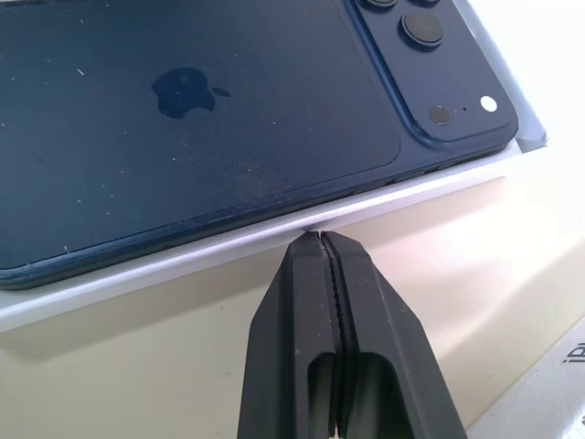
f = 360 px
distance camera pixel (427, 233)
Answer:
around 12.7 centimeters
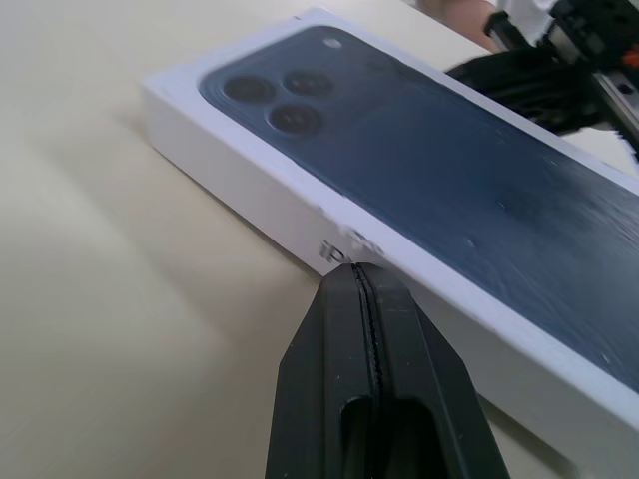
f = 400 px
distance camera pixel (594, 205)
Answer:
around 12.5 centimeters
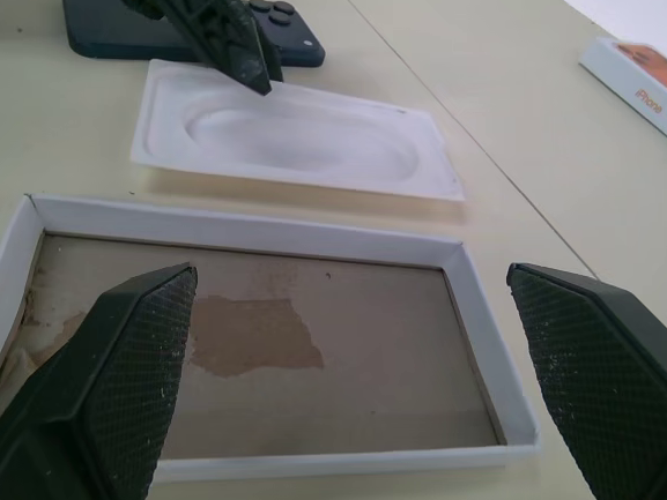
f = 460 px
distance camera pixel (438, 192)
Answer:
around 26.1 centimeters
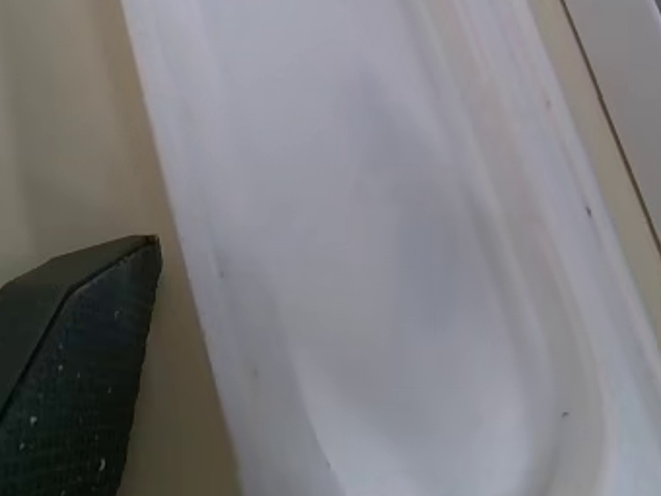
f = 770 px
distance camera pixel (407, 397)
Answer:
around 11.4 centimeters
